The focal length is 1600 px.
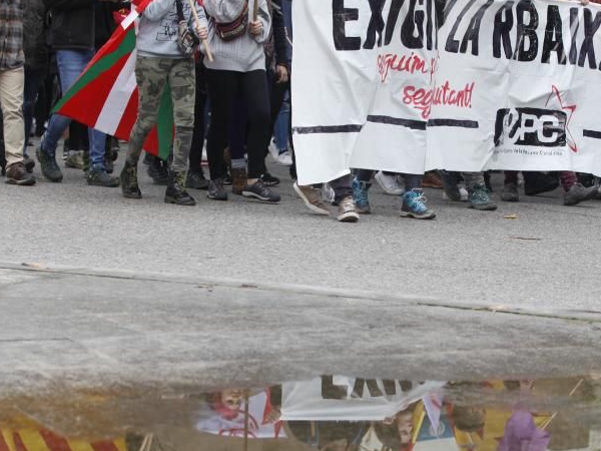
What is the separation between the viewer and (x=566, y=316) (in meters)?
7.11

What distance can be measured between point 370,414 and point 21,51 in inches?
295

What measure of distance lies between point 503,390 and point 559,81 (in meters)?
7.10

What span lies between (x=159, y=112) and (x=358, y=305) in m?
5.00

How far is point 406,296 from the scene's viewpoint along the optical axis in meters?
7.52

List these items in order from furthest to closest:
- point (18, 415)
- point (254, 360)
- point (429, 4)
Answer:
point (429, 4), point (254, 360), point (18, 415)

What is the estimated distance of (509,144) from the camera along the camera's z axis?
477 inches

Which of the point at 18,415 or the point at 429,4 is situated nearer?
the point at 18,415

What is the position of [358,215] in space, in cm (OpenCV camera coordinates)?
(38, -6, 1066)

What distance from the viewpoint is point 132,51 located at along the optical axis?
39.8 feet

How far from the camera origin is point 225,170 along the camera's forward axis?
39.4 ft

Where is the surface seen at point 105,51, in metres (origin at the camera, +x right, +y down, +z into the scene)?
(-1.45, -1.29, 12.02)

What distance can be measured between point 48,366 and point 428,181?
8048 millimetres

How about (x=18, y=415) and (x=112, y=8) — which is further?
(x=112, y=8)

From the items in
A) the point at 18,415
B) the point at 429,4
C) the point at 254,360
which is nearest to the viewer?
the point at 18,415

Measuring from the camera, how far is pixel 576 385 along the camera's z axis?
18.7 feet

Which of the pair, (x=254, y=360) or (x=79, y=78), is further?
(x=79, y=78)

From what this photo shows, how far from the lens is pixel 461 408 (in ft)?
17.5

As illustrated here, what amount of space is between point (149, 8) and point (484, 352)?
517 cm

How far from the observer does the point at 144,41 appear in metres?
10.9

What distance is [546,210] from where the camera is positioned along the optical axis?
1180cm

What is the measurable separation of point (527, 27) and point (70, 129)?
3.95 meters

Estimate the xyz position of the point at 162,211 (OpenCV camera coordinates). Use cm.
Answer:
(-93, -9, 1081)
